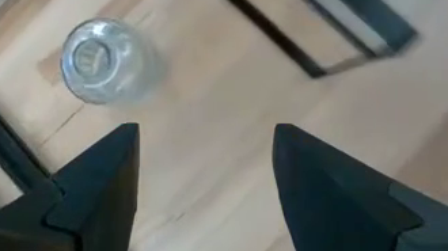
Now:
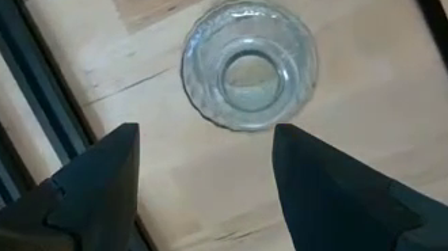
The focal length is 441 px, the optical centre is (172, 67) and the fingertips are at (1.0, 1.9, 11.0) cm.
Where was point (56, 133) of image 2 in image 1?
[20, 178]
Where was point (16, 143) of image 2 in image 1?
out of view
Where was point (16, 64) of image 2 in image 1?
out of view
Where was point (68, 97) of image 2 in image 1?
[22, 147]
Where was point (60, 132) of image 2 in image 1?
[22, 176]
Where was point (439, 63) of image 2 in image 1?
[264, 37]
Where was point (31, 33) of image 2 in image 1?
out of view
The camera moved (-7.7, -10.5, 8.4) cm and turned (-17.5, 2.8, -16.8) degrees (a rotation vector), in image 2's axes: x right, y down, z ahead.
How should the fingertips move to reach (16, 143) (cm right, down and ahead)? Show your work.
Same point in image 1: out of view, so can't triangulate
Estimated depth ≈ 28.9 cm
Right of the camera = (x - centre x) × depth / focal length = (16 - 172) × 28.9 / 441 = -10.2 cm
Down from the camera = (y - centre y) × depth / focal length = (143 - 67) × 28.9 / 441 = 5.0 cm
From the fingertips = (right, down, depth) - fingertips = (-10.2, 5.0, 28.9) - (1.0, 1.9, 11.0) = (-11.2, 3.1, 17.9) cm
Between the fingers? no
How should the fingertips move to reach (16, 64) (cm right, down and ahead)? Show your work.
Same point in image 1: out of view, so can't triangulate
Estimated depth ≈ 25.7 cm
Right of the camera = (x - centre x) × depth / focal length = (16 - 172) × 25.7 / 441 = -9.1 cm
Down from the camera = (y - centre y) × depth / focal length = (64 - 67) × 25.7 / 441 = -0.2 cm
From the fingertips = (right, down, depth) - fingertips = (-9.1, -0.2, 25.7) - (1.0, 1.9, 11.0) = (-10.1, -2.1, 14.7) cm
Between the fingers? no
